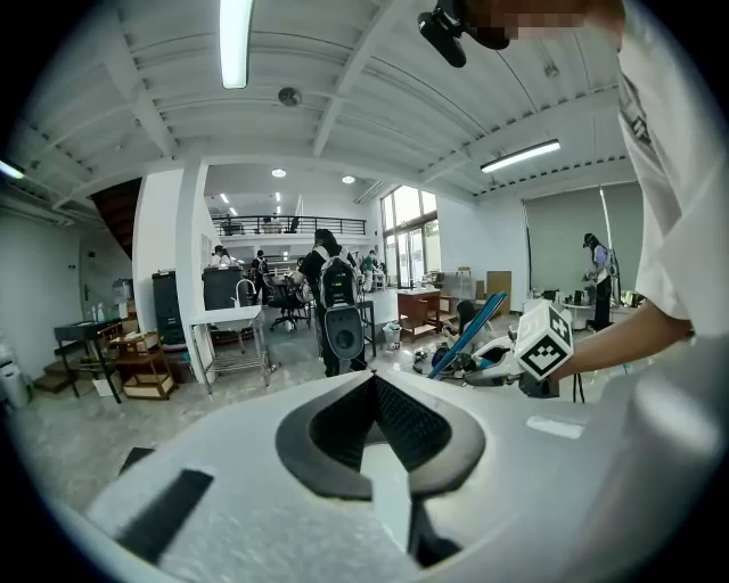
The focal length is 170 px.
Query: i need the depth for the point at (285, 370)
Answer in metres. Roughly is fine. Reply in plain English.
Result: The point at (285, 370) sits about 1.8 meters away.
Query: Identify the one closer to the camera: the point at (302, 156) or the point at (427, 327). Reply in plain English.
Result: the point at (302, 156)
Query: Calculate the distance from the point at (215, 363) to the point at (285, 370). Answer in metres. Roughly is fine. Reply in plain English.
Result: The distance is about 0.8 meters.
Query: Depth of the point at (236, 149) from the viewer (metres)? Roughly is fine. Reply in plain English.
Result: That's 1.4 meters.
Query: Estimate depth: the point at (283, 308). Answer in metres. Roughly is fine. Reply in plain English.
Result: Roughly 2.6 meters.
